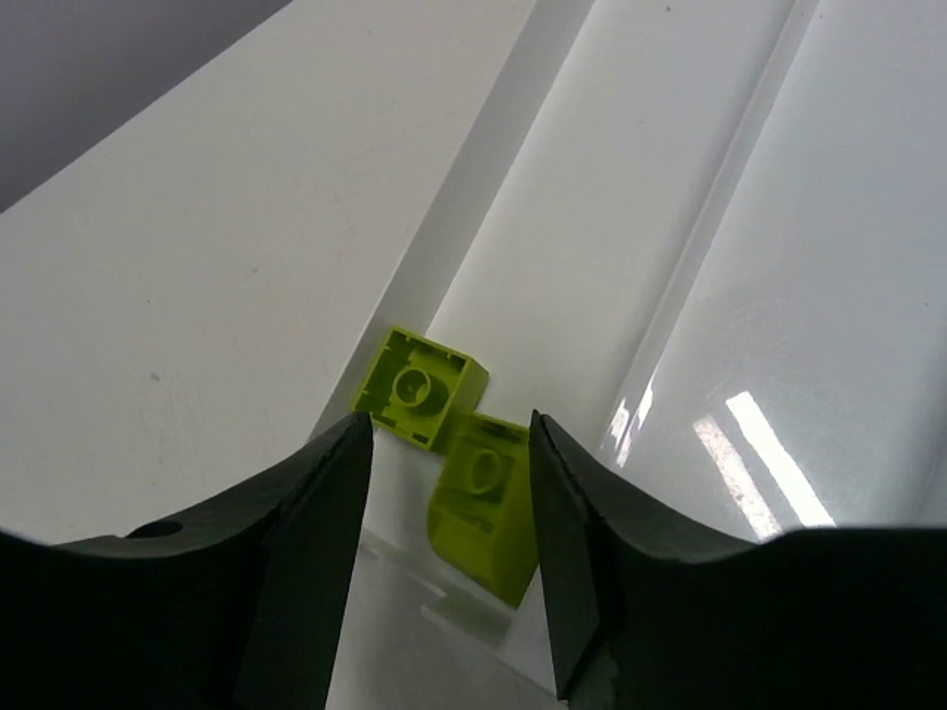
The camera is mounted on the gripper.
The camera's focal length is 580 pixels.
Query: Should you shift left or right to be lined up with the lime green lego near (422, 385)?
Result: I'm going with left.
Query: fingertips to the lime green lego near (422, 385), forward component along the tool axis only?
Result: I'd say 1.3in.
